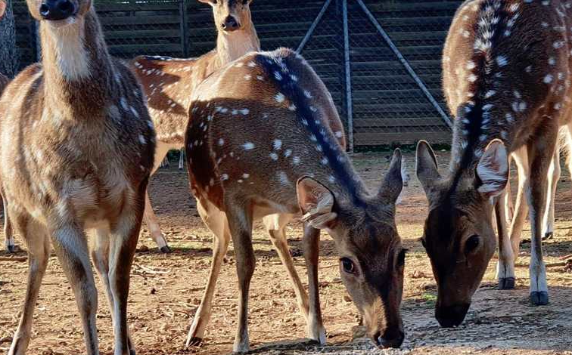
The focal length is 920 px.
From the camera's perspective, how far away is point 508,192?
746 cm

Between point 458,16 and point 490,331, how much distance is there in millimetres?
2664

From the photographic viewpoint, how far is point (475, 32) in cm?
611

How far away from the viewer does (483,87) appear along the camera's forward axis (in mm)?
5670

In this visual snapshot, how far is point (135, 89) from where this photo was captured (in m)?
5.33

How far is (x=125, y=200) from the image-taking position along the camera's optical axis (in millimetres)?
4813

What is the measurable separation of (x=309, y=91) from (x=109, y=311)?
226cm

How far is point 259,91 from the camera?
5602 millimetres

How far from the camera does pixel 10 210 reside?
5378mm

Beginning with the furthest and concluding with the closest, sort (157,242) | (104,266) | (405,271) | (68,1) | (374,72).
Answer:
1. (374,72)
2. (157,242)
3. (405,271)
4. (104,266)
5. (68,1)

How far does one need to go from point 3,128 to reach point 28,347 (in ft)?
4.41

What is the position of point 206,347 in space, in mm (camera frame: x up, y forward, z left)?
(-1034, 5641, 481)

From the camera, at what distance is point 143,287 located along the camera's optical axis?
24.3 feet

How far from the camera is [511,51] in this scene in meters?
5.89

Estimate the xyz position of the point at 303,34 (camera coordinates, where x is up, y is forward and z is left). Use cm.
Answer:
(234, 1502, -28)

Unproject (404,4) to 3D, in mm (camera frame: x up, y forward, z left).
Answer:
(2801, 14884, -1919)

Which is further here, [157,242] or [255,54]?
[157,242]

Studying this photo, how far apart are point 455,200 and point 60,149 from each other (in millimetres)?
2096

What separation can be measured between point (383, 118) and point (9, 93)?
9.54 metres

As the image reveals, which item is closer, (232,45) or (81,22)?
(81,22)

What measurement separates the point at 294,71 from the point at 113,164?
157 centimetres

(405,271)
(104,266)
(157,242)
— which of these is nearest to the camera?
(104,266)
